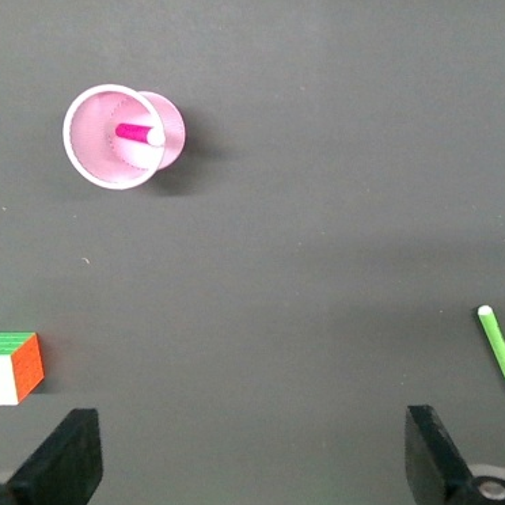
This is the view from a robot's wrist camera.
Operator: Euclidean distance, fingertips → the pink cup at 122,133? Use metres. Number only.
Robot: 0.395
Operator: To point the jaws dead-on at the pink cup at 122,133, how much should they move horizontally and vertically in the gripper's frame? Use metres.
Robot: 0.145 to the left and 0.135 up
